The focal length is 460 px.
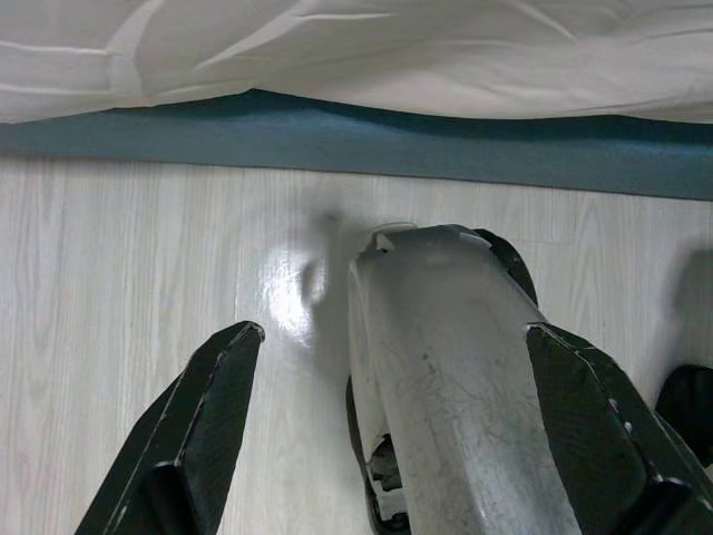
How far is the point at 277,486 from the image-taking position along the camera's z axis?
0.523 m

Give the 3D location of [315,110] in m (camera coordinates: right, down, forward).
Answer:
(-0.028, -0.102, 0.294)

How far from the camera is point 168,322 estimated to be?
0.515 m

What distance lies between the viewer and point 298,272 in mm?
518

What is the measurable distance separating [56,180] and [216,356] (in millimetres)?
543

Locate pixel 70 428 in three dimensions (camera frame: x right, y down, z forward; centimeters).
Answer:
(-32.3, 18.0, 50.5)

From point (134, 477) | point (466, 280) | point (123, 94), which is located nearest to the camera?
point (134, 477)

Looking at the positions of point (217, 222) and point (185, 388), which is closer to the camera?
point (185, 388)

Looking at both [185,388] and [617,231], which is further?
[617,231]

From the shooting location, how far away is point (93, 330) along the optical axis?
51.0 centimetres

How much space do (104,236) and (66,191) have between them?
0.068m

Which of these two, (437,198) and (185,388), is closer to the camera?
(185,388)

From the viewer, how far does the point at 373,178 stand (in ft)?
1.686

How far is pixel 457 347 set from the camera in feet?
0.454

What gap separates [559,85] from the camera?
0.219m

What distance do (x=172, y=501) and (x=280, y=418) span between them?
0.471 meters

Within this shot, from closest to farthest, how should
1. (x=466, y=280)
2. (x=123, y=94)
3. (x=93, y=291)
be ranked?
(x=466, y=280), (x=123, y=94), (x=93, y=291)

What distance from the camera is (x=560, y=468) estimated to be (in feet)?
0.306

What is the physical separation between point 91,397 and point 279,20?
49.0 centimetres

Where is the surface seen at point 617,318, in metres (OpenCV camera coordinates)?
(0.319, 0.062, 0.558)

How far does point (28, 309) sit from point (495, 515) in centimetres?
57.0

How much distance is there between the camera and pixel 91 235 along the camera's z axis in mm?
513

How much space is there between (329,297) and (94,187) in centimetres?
29.6
